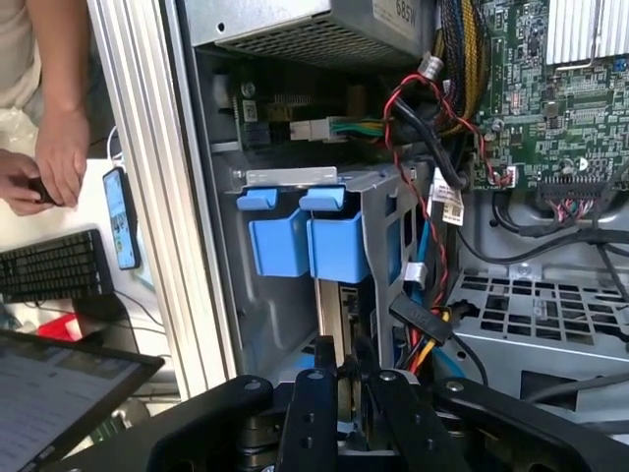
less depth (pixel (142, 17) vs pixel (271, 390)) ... pixel (271, 390)
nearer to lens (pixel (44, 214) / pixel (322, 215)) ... pixel (322, 215)
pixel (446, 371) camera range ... 18.6 cm
